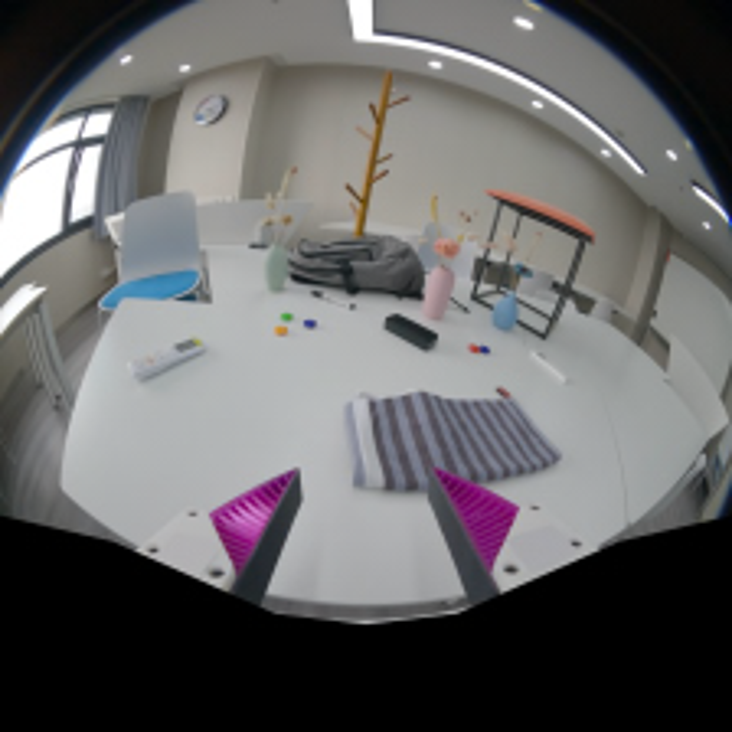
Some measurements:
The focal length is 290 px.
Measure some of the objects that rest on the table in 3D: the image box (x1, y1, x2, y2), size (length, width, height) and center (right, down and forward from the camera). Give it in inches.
1. striped cloth: [346, 392, 562, 490], [13.9, 6.6, 1.1], [5.8, 4.3, 16.5] in

